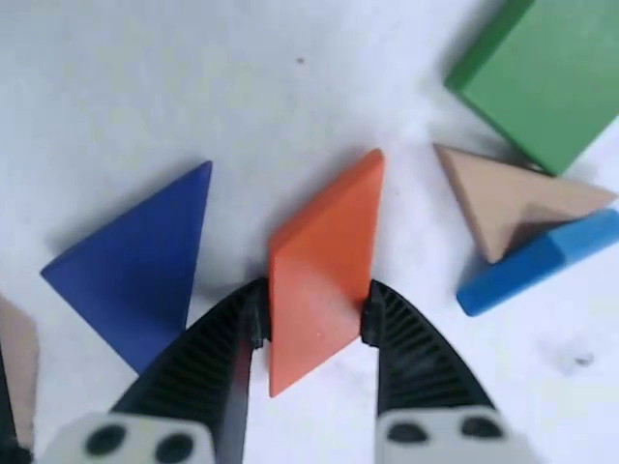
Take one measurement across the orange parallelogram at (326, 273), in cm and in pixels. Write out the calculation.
Real size: about 3.0 cm
Opposite edges: (268, 266), (369, 279)
Size in pixels = sqrt((369 - 268)^2 + (279 - 266)^2) = 102 px
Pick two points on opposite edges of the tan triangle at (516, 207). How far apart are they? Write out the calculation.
Real size: about 2.6 cm
Opposite edges: (504, 254), (527, 169)
Size in pixels = sqrt((527 - 504)^2 + (254 - 169)^2) = 88 px
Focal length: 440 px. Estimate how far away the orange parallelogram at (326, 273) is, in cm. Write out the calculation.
Depth = focal length * real size / size in pixels = 440 * 3.0 / 102 = 12.9 cm
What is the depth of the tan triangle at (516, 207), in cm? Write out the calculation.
Depth = focal length * real size / size in pixels = 440 * 2.6 / 88 = 13.0 cm
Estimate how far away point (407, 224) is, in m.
0.132
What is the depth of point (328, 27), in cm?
10.4
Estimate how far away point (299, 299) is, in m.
0.131
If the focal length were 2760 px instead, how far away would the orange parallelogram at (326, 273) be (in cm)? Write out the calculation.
Depth = focal length * real size / size in pixels = 2760 * 3.0 / 102 = 81.2 cm
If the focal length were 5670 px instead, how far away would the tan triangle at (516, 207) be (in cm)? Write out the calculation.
Depth = focal length * real size / size in pixels = 5670 * 2.6 / 88 = 167.5 cm
